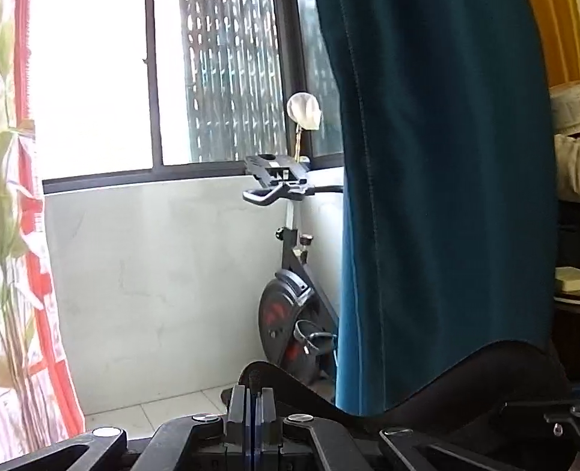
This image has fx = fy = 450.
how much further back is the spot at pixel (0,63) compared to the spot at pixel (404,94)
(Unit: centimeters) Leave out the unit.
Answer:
18
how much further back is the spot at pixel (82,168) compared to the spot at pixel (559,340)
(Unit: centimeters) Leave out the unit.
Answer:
109
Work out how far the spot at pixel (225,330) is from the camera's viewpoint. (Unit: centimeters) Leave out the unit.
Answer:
206
